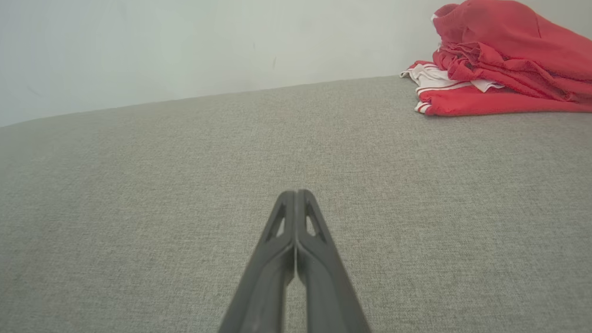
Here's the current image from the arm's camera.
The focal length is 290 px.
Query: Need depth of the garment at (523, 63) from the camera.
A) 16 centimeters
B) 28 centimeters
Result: B) 28 centimeters
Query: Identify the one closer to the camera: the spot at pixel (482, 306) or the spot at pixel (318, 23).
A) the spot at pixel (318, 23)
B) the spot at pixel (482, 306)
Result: B) the spot at pixel (482, 306)
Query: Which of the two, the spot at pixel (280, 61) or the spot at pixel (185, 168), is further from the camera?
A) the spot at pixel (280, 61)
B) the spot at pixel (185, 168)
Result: A) the spot at pixel (280, 61)
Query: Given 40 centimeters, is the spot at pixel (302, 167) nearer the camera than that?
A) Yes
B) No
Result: A) Yes
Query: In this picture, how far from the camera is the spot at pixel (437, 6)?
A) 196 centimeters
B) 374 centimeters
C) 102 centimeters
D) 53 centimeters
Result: D) 53 centimeters
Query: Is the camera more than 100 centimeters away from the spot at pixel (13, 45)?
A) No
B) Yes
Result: A) No
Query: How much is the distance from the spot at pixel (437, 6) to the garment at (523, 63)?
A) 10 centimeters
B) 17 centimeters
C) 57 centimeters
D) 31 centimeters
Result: D) 31 centimeters
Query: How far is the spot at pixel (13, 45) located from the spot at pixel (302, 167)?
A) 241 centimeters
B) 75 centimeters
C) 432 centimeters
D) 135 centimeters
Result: B) 75 centimeters
